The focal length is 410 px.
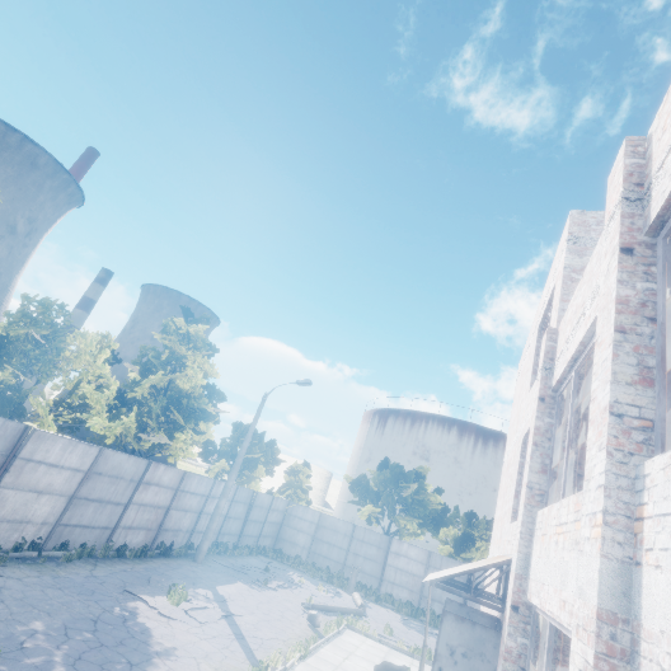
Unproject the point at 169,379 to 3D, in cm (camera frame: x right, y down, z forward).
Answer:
(-888, 234, 2229)

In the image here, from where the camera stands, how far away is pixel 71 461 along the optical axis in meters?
14.8

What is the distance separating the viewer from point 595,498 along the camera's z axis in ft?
10.3

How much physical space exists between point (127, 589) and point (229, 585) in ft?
19.7

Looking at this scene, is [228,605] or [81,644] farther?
[228,605]

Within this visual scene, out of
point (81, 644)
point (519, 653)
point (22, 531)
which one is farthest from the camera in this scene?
point (22, 531)

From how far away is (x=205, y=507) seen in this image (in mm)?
23005

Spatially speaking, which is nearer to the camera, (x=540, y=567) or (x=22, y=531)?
(x=540, y=567)

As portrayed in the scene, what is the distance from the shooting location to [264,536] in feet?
100

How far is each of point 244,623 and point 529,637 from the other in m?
11.5

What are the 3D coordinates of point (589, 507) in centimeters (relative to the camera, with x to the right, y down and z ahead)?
(207, 140, 325)

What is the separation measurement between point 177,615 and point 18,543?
577cm

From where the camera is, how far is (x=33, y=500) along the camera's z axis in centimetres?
1385

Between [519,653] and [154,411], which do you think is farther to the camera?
[154,411]

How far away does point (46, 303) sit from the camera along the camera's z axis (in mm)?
19814

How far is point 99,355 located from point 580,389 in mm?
22674

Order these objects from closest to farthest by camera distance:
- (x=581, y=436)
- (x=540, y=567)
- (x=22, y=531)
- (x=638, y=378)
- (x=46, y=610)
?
(x=638, y=378)
(x=540, y=567)
(x=581, y=436)
(x=46, y=610)
(x=22, y=531)

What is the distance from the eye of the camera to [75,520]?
15.5m

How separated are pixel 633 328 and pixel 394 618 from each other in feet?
82.8

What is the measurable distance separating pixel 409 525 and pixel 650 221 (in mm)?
33080

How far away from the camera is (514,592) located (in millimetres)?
6428

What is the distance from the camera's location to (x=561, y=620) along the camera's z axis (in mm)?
4196

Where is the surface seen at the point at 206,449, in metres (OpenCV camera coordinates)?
(-9.68, 8.57, 31.24)
